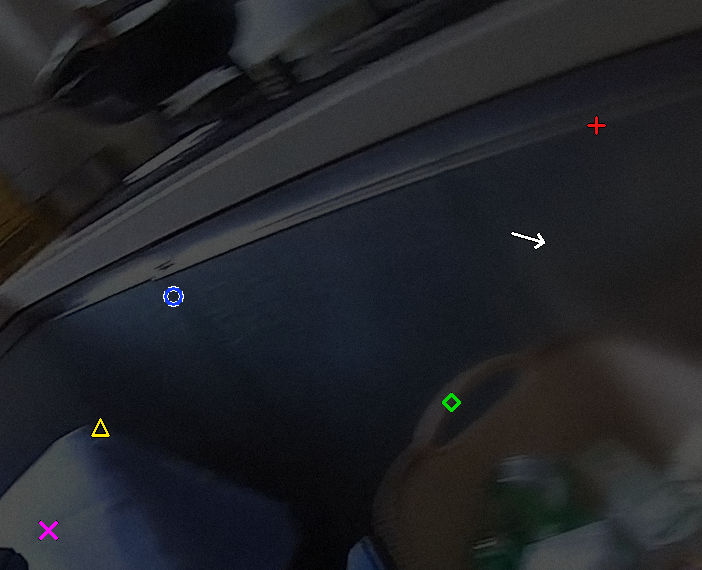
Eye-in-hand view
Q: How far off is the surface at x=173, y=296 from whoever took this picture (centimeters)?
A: 73.5 cm
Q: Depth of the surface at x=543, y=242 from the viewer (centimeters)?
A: 48.3 cm
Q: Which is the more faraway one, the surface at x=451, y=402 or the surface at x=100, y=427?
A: the surface at x=100, y=427
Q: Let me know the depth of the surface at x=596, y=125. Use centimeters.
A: 40.7 cm
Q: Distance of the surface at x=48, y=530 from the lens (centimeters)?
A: 35.7 cm
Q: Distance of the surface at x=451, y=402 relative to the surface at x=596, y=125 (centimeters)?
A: 22.7 cm
